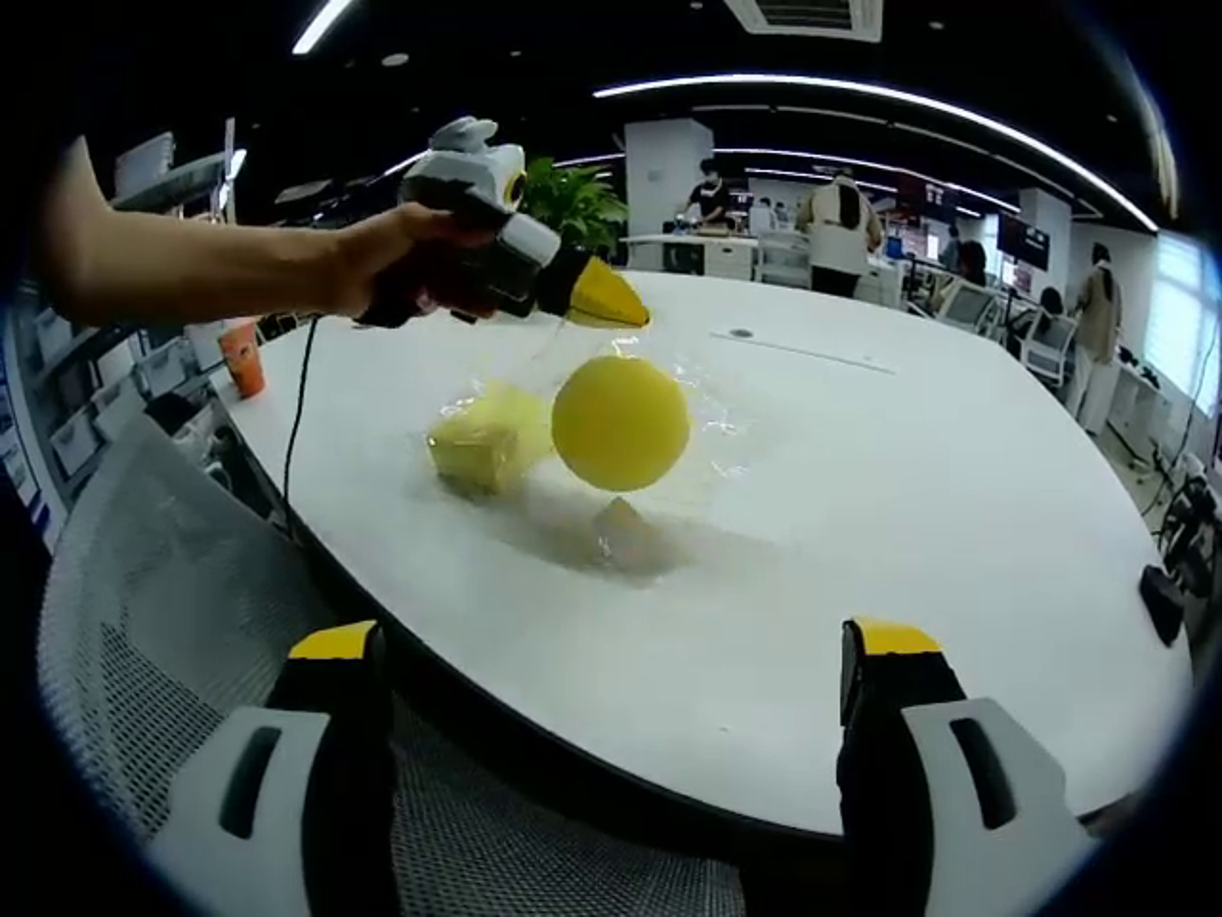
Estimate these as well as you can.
**Hey, could you tell me where the yellow ball sits relative to the gripper camera? Give me x, y, z in centimetres, with the axes defined as x right, y down, z forward.**
(0.2, -2.2, 22.4)

